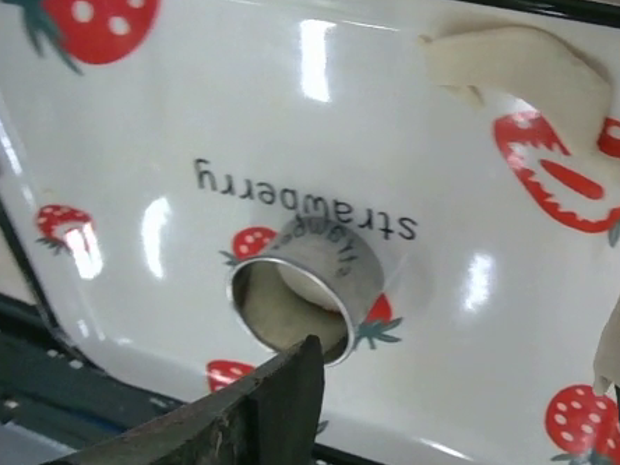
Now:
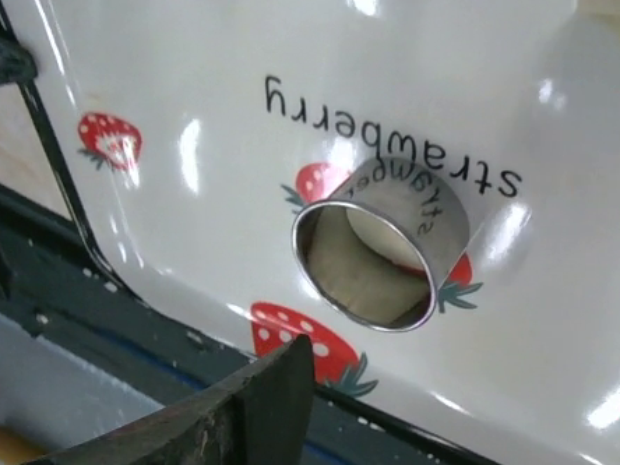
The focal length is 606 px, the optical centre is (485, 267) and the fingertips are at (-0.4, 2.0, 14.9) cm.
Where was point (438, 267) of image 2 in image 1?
[356, 306]
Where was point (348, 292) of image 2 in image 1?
[284, 337]
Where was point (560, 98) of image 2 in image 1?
[433, 153]
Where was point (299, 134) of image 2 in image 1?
[229, 205]
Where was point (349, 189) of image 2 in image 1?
[274, 246]
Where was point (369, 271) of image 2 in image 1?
[303, 318]
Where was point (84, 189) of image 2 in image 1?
[44, 274]
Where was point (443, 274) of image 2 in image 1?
[361, 312]
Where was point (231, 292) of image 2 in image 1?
[187, 354]
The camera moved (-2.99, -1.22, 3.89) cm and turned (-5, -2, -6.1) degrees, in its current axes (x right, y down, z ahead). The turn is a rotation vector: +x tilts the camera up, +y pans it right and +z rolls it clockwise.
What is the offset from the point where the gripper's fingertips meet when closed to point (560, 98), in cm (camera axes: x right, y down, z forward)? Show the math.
In image 1: (433, 153)
Lens distortion: small
With the camera's turn undone = (433, 153) rotated by (5, 2, 6.1) degrees = (469, 94)
Parallax in x = 469 - 560 = -91 px
Pixels from centre = 469 - 485 = -16 px
Depth = (focal length * move right - pixels from centre * move ahead) / parallax = (606 * (-2.99) - (-16) * 3.89) / (-91) = (-1811.94 - (-62.24)) / (-91) = -1749.7 / (-91) = 19.2 cm
Right of the camera = (x - centre x) * depth / focal length = (560 - 485) * 19.2 / 606 = 2.4 cm
Down from the camera = (y - centre y) * depth / focal length = (98 - 267) * 19.2 / 606 = -5.4 cm
From the fingertips = (right, down, depth) - fingertips = (2.4, -5.4, 19.2) - (-0.4, 2.0, 14.9) = (2.8, -7.4, 4.3) cm
Between the fingers? no
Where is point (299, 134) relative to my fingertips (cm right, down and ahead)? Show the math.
In image 1: (229, 205)
Lens distortion: small
With the camera's turn undone = (229, 205) rotated by (5, 2, 6.1) degrees = (261, 126)
Parallax in x = 261 - 299 = -38 px
Pixels from centre = 261 - 485 = -224 px
Depth = (focal length * move right - pixels from centre * move ahead) / parallax = (606 * (-2.99) - (-224) * 3.89) / (-38) = (-1811.94 - (-871.36)) / (-38) = -940.58 / (-38) = 24.8 cm
Right of the camera = (x - centre x) * depth / focal length = (299 - 485) * 24.8 / 606 = -7.6 cm
Down from the camera = (y - centre y) * depth / focal length = (134 - 267) * 24.8 / 606 = -5.4 cm
From the fingertips = (right, down, depth) - fingertips = (-7.6, -5.4, 24.8) - (-0.4, 2.0, 14.9) = (-7.2, -7.4, 9.9) cm
Between the fingers? no
